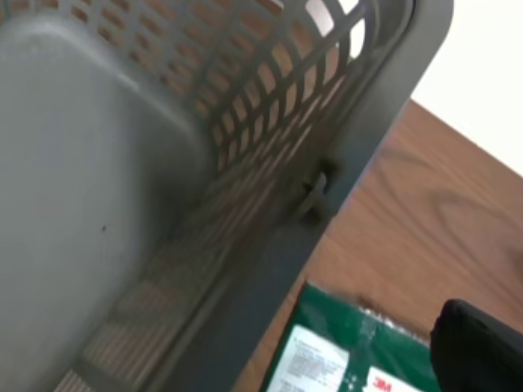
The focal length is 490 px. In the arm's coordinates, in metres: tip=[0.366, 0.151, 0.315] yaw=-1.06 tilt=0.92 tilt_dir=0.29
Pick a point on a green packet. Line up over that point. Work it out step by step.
Green packet: pixel (350, 376)
Where the gripper would land: (92, 361)
Error right in the picture ≈ 0.209 m
Error up in the picture ≈ -0.008 m
Picture right, in the arm's axes = (cos(yaw), sin(yaw)) = (cos(-1.06), sin(-1.06)) = (0.489, -0.872)
Picture up, in the arm's axes = (-sin(yaw), cos(yaw)) = (0.872, 0.489)
Move = error right · picture right + error up · picture up = 0.209 · (0.489, -0.872) + (-0.008) · (0.872, 0.489) = (0.095, -0.186) m
Target = tip + move = (0.366, 0.151) + (0.095, -0.186) = (0.461, -0.035) m
Length of the move = √(0.095² + (-0.186)²) = 0.209 m
Lined up before the move (within 0.02 m)? 0.209 ≥ 0.02, so no
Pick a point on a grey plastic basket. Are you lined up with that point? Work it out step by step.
Grey plastic basket: pixel (183, 26)
Where the gripper would land: (92, 361)
Error right in the picture ≈ 0.036 m
Error up in the picture ≈ 0.236 m
Picture right, in the arm's axes = (cos(yaw), sin(yaw)) = (cos(-1.06), sin(-1.06)) = (0.489, -0.872)
Picture up, in the arm's axes = (-sin(yaw), cos(yaw)) = (0.872, 0.489)
Move = error right · picture right + error up · picture up = 0.036 · (0.489, -0.872) + 0.236 · (0.872, 0.489) = (0.223, 0.084) m
Target = tip + move = (0.366, 0.151) + (0.223, 0.084) = (0.589, 0.235) m
Length of the move = √(0.223² + 0.084²) = 0.238 m
Lined up (within 0.02 m)? 0.238 ≥ 0.02, so no
